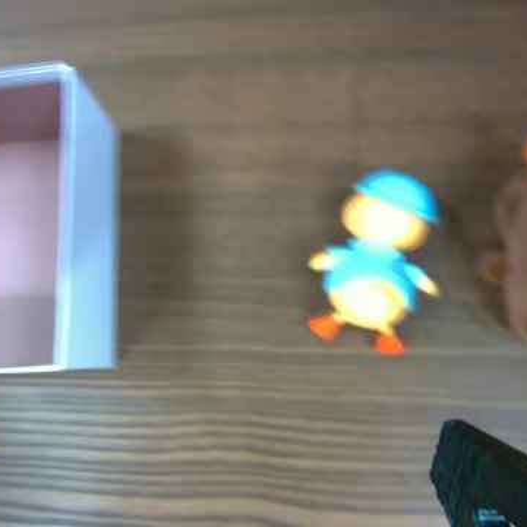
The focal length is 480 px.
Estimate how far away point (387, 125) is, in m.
0.357
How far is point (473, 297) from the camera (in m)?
0.324
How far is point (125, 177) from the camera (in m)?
0.378
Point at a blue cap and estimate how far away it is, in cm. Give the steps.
Position in the image: (387, 185)
Endpoints: (368, 177), (437, 206)
Apparent span = √((437 - 368)² + (206 - 177)²) = 75 px
Physical span ≈ 4.7 cm
Distance = focal length · physical span / apparent span = 480 · 4.7 / 75 = 30.1 cm
